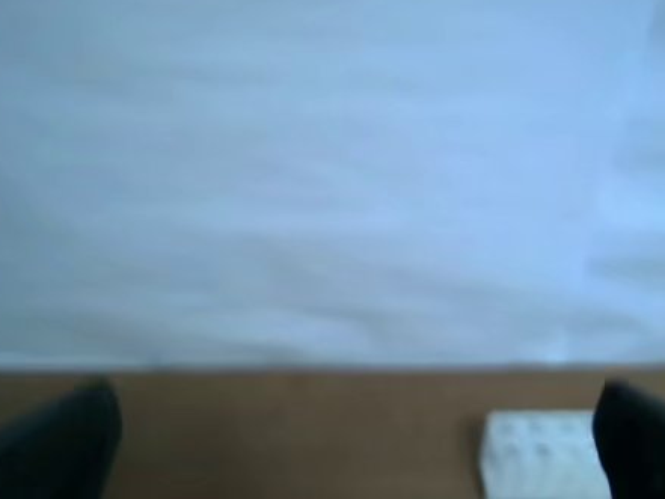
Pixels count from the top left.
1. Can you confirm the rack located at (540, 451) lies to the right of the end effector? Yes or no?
Yes.
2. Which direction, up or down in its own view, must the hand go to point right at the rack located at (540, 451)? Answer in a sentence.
Pointing the TCP at the rack located at (540, 451) means moving it in the image down.
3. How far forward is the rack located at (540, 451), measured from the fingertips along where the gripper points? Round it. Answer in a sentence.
Along the tool axis, the rack located at (540, 451) sits beyond the tool tip by 25 cm.
